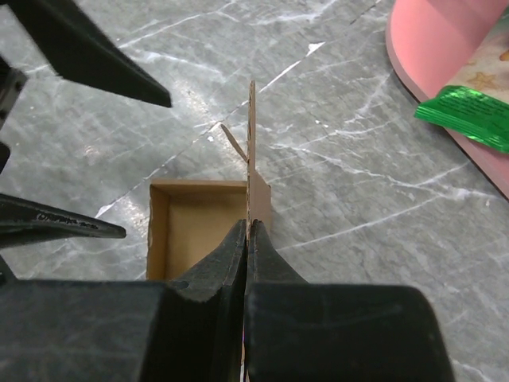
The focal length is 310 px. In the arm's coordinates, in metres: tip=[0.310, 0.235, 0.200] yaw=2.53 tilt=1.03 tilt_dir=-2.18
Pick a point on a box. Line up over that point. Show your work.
Box: at (193, 212)
Going straight down, the gripper lands at: (257, 234)
Error right in the image ≈ -0.067 m
Error up in the image ≈ 0.022 m
Image right, in the arm's axes = (cos(yaw), sin(yaw)) = (cos(2.53), sin(2.53)) = (-0.819, 0.574)
Image up, in the arm's axes = (-sin(yaw), cos(yaw)) = (-0.574, -0.819)
Move = error right × image right + error up × image up = -0.067 × (-0.819, 0.574) + 0.022 × (-0.574, -0.819) = (0.042, -0.056) m
New position = tip + move = (0.310, 0.235) + (0.042, -0.056) = (0.352, 0.179) m
Distance to move = √(0.042² + (-0.056)²) = 0.070 m
Already lined up (within 0.02 m)? 0.070 ≥ 0.02, so no
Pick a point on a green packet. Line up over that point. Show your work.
Green packet: at (471, 107)
Going straight down, the gripper lands at: (257, 234)
Error right in the image ≈ 0.198 m
Error up in the image ≈ 0.116 m
Image right, in the arm's axes = (cos(yaw), sin(yaw)) = (cos(2.53), sin(2.53)) = (-0.819, 0.574)
Image up, in the arm's axes = (-sin(yaw), cos(yaw)) = (-0.574, -0.819)
Move = error right × image right + error up × image up = 0.198 × (-0.819, 0.574) + 0.116 × (-0.574, -0.819) = (-0.229, 0.019) m
New position = tip + move = (0.310, 0.235) + (-0.229, 0.019) = (0.081, 0.254) m
Distance to move = √((-0.229)² + 0.019²) = 0.230 m
Already lined up (within 0.02 m)? 0.230 ≥ 0.02, so no
